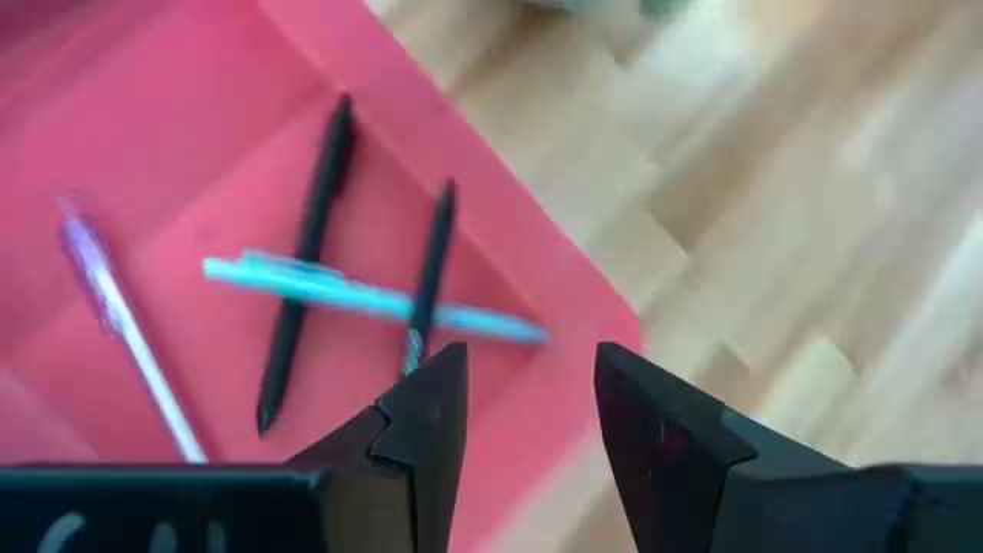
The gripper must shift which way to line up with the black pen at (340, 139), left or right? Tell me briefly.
From the hand's current position, the black pen at (340, 139) is to the left.
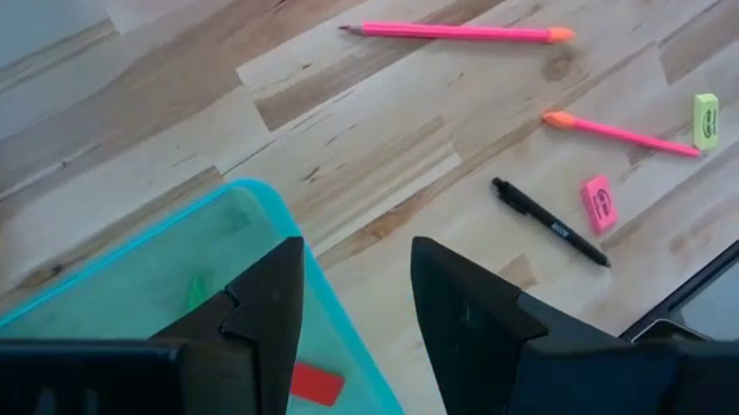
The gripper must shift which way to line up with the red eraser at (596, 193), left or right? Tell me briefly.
From the hand's current position, the red eraser at (596, 193) is to the right.
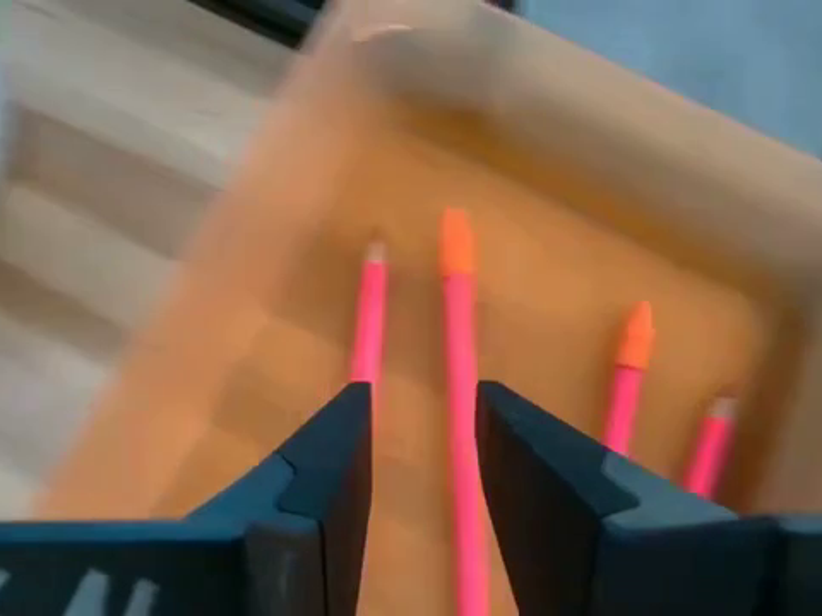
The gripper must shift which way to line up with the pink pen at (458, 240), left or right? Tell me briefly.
From the hand's current position, the pink pen at (458, 240) is to the right.
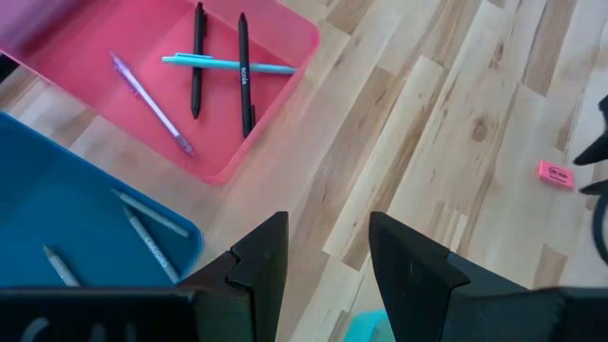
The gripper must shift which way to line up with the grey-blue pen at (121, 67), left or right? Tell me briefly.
From the hand's current position, the grey-blue pen at (121, 67) is to the left.
